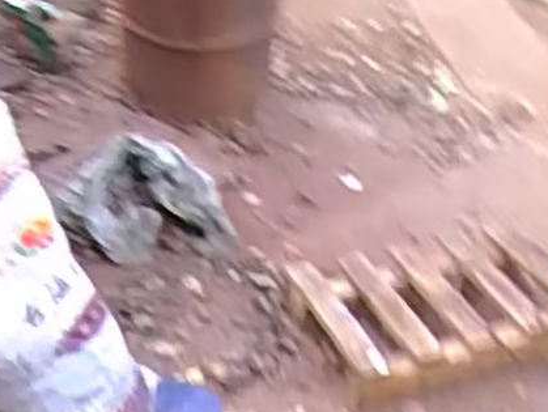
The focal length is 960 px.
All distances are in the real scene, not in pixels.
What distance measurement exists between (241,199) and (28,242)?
109.2 centimetres

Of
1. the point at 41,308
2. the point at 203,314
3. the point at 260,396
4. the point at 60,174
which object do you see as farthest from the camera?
the point at 60,174

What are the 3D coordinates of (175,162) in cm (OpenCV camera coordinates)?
(-26.5, -11.6, 258.3)

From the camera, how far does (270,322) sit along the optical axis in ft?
7.524

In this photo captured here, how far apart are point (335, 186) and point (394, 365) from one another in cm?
76.0

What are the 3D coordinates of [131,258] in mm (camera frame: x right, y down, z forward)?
(-371, 136, 2471)

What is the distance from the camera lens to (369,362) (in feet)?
7.073

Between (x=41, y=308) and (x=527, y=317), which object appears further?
(x=527, y=317)

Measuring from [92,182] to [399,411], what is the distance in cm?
103.4

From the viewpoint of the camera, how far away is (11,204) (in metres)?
1.745

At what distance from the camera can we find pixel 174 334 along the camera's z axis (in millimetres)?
2230

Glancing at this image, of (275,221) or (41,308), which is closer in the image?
(41,308)

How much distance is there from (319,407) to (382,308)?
29.8cm

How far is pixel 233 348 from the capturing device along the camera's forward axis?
220.3cm

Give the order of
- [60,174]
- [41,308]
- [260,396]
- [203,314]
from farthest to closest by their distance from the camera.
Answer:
1. [60,174]
2. [203,314]
3. [260,396]
4. [41,308]

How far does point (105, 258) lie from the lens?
249.2 cm

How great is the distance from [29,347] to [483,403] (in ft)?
3.270

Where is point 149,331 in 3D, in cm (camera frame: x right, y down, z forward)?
(-29.0, 29.3, 221.3)

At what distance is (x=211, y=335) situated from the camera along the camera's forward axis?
7.314 feet

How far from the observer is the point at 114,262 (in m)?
2.482

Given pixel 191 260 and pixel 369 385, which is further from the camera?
pixel 191 260

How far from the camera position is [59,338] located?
1738 millimetres

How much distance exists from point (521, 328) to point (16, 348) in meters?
1.171
